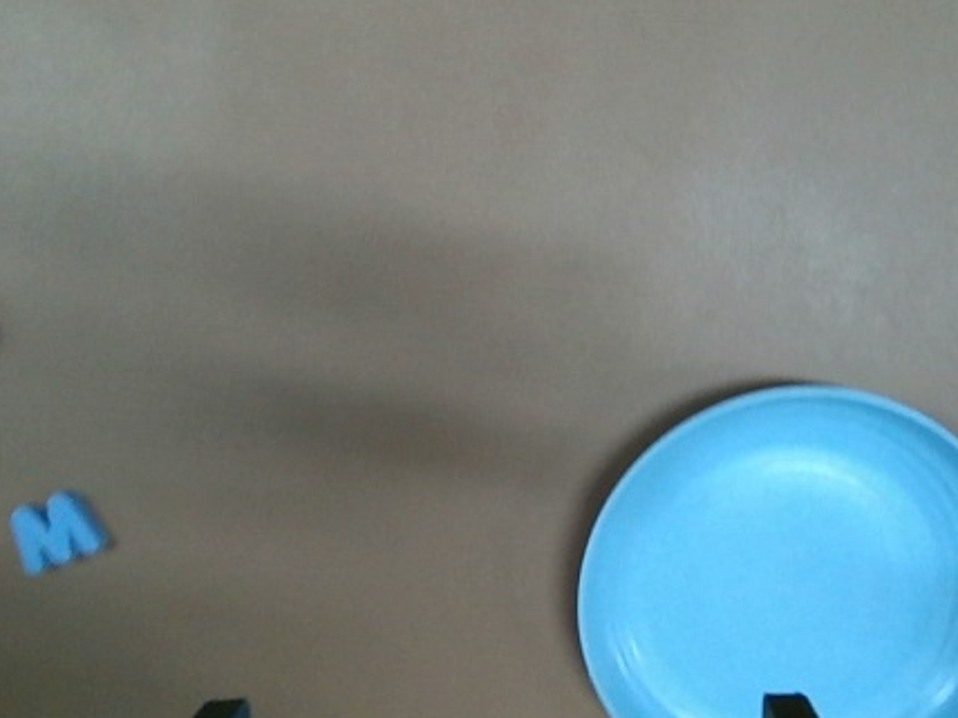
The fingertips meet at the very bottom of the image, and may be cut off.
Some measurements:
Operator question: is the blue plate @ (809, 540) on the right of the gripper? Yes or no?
yes
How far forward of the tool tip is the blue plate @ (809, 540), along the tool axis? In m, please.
0.229 m
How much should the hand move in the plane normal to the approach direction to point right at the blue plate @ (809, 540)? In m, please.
right: 0.124 m, then down: 0.035 m
